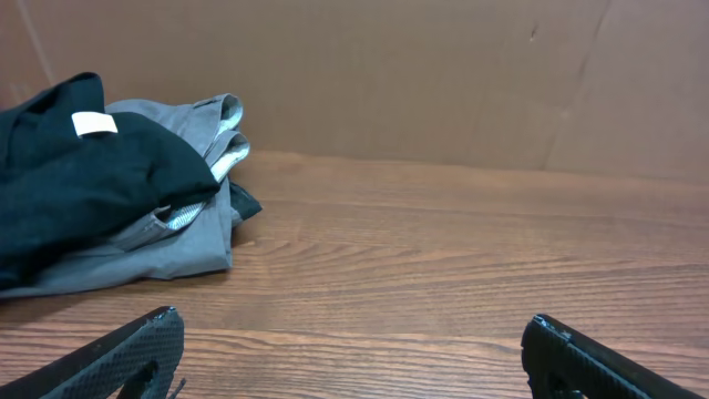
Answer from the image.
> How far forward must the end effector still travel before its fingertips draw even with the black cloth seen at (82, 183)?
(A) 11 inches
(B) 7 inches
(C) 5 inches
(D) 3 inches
B
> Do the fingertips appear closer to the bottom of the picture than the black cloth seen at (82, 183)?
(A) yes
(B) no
A
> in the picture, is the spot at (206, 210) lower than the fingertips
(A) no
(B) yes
A
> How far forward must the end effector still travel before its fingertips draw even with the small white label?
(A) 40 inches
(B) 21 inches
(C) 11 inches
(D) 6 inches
C
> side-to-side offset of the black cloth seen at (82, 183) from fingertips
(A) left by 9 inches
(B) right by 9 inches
A
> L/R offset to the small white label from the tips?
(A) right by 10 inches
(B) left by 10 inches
B
